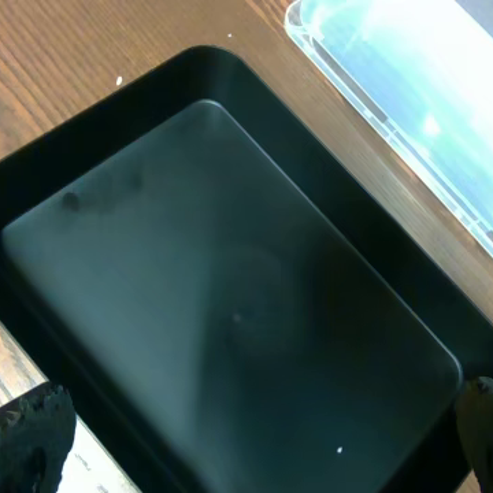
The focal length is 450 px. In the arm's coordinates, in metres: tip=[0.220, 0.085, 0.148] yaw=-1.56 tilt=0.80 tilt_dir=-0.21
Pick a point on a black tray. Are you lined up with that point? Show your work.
Black tray: at (208, 286)
Where the gripper would land, going straight down: (196, 396)
Error right in the picture ≈ 0.005 m
Error up in the picture ≈ 0.061 m
Picture right, in the arm's axes = (cos(yaw), sin(yaw)) = (cos(-1.56), sin(-1.56)) = (0.011, -1.000)
Picture up, in the arm's axes = (-sin(yaw), cos(yaw)) = (1.000, 0.011)
Move = error right * picture right + error up * picture up = 0.005 * (0.011, -1.000) + 0.061 * (1.000, 0.011) = (0.061, -0.004) m
Target = tip + move = (0.220, 0.085) + (0.061, -0.004) = (0.281, 0.081) m
Length of the move = sqrt(0.061^2 + (-0.004)^2) = 0.061 m
Lined up (within 0.02 m)? 0.061 >= 0.02, so no
